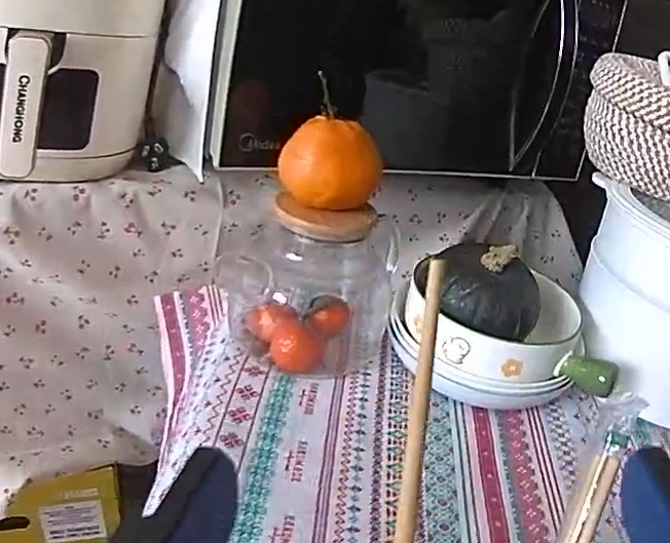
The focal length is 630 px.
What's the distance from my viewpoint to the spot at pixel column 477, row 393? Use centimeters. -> 47.2 centimeters
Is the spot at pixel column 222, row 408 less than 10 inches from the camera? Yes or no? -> No
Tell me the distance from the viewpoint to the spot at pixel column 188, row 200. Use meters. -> 0.594 meters
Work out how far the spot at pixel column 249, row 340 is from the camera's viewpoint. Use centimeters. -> 51.1 centimeters
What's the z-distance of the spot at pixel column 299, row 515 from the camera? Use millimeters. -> 368 millimeters
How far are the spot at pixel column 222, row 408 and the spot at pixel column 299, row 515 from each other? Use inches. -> 4.4 inches
